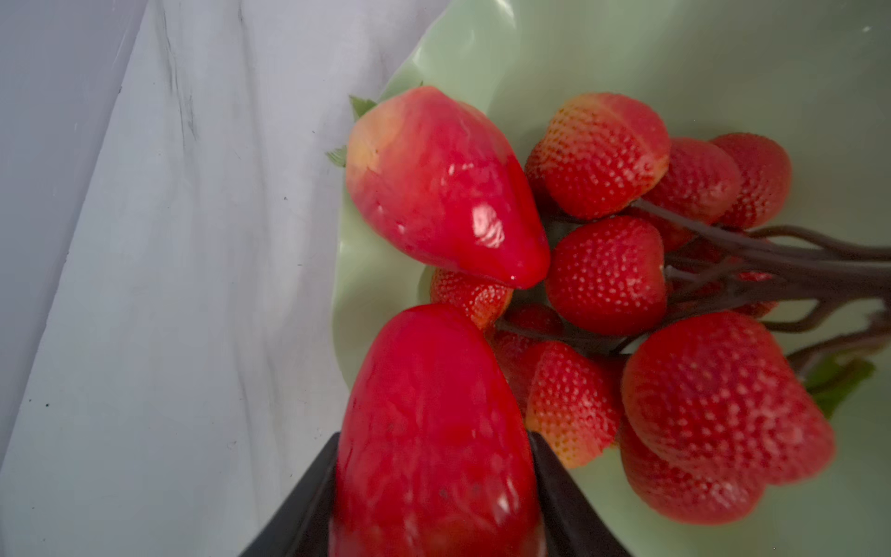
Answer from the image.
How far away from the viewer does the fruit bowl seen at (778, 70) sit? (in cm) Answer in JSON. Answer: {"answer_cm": 11.7}
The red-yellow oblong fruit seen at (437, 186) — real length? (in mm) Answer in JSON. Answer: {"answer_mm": 69}
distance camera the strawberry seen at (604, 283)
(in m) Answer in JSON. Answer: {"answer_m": 0.097}
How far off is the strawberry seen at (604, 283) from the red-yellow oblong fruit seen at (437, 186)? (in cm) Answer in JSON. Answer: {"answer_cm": 5.8}
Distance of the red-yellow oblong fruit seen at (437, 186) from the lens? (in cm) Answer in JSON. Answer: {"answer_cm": 8.9}
